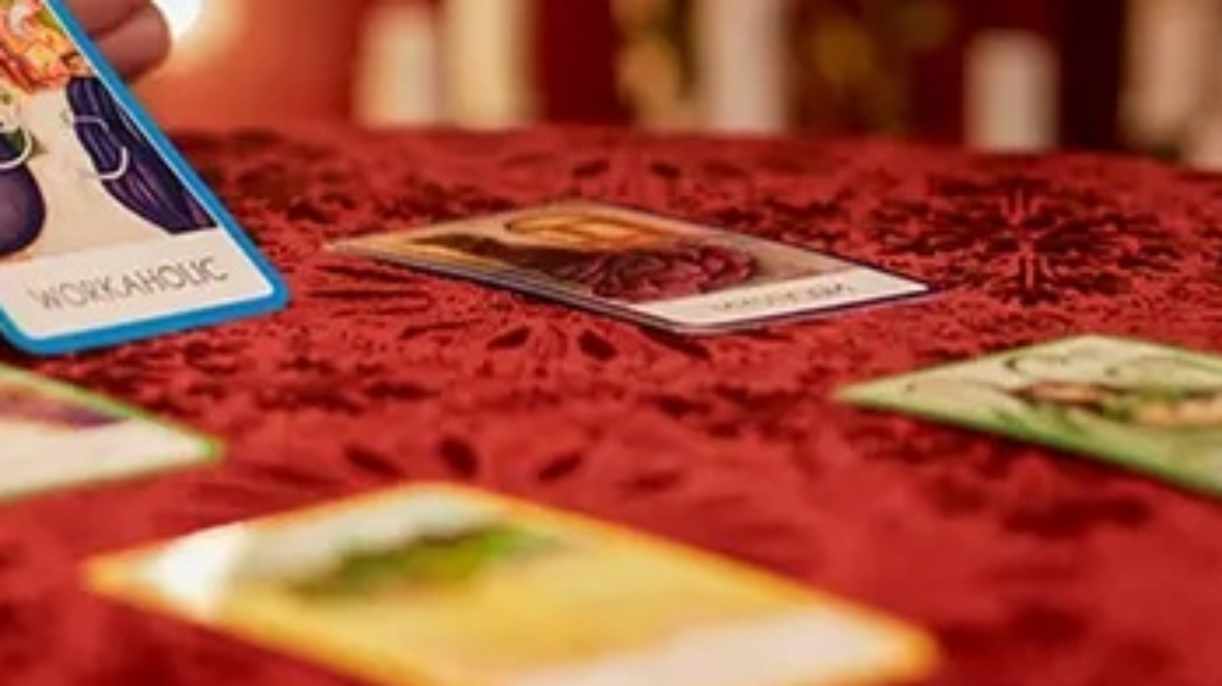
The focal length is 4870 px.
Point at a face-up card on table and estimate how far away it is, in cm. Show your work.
Location: (526, 617)
Edges: (92, 561), (919, 673)
Span in pixels = √((919 − 92)² + (673 − 561)²) = 835 px
Actual span ≈ 10.8 cm
Depth = focal length × actual span / span in pixels = 4870 × 10.8 / 835 = 63.0 cm
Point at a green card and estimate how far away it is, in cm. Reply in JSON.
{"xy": [1216, 428], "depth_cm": 70.6}
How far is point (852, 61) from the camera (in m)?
1.497
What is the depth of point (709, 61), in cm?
158.3
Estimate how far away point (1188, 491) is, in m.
0.683
